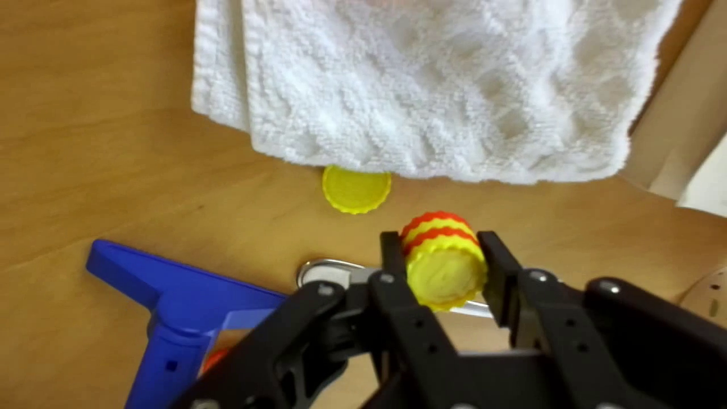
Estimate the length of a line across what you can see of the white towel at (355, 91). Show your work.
Physical span ≈ 17.1 cm
Endpoints: (192, 91), (649, 91)
Span in pixels = 649 − 192 = 457 px
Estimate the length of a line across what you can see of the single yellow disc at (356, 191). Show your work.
Physical span ≈ 3.1 cm
Endpoints: (322, 187), (387, 195)
Span in pixels = √((387 − 322)² + (195 − 187)²) = 65 px
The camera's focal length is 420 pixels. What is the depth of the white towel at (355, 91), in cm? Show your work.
Depth = focal length × physical span / span in pixels = 420 × 17.1 / 457 = 15.7 cm
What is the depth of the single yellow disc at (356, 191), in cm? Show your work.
Depth = focal length × physical span / span in pixels = 420 × 3.1 / 65 = 20.0 cm
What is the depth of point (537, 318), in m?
0.099
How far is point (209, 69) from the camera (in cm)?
14.7
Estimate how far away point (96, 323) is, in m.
0.217
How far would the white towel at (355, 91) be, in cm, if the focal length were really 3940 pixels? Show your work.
Depth = focal length × physical span / span in pixels = 3940 × 17.1 / 457 = 147.4 cm
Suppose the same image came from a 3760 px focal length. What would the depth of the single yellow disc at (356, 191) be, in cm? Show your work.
Depth = focal length × physical span / span in pixels = 3760 × 3.1 / 65 = 179.3 cm
